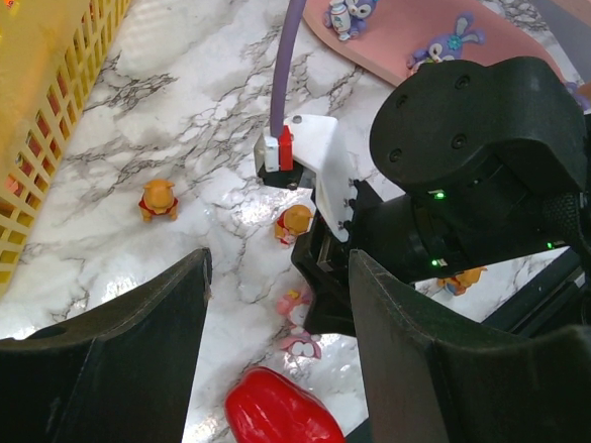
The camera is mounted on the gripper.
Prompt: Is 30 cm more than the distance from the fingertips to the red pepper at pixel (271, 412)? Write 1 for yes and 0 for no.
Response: 1

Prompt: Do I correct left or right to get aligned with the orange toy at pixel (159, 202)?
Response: left

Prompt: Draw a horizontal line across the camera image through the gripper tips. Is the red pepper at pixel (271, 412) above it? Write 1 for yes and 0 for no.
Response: 0

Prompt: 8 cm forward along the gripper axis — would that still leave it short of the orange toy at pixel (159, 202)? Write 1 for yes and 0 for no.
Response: 1

